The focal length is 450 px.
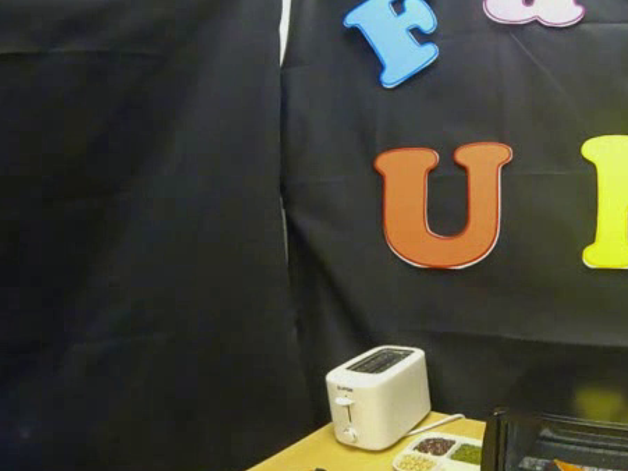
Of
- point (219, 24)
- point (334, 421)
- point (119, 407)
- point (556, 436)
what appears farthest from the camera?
point (219, 24)

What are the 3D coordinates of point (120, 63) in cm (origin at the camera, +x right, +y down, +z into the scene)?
(-45.2, -42.8, 85.3)

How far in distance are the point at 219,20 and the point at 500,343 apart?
106.3 cm

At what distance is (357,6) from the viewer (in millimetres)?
1017

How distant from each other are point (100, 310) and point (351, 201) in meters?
0.603

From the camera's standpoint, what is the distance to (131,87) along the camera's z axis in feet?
2.862

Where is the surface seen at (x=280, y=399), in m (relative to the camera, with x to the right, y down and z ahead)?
(-0.099, 0.443, 1.021)

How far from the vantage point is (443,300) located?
0.876 meters

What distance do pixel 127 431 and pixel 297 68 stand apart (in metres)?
1.017

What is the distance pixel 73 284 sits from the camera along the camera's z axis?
0.801m

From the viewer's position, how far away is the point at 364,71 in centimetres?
101.5

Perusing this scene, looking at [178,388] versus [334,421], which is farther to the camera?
[178,388]

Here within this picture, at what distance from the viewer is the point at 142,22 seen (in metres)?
0.872

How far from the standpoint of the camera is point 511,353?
767 millimetres

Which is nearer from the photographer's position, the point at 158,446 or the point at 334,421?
the point at 334,421

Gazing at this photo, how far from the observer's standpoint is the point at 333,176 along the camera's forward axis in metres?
1.011

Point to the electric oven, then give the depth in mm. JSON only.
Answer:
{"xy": [617, 457], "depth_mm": 444}

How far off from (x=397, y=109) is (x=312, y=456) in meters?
0.832
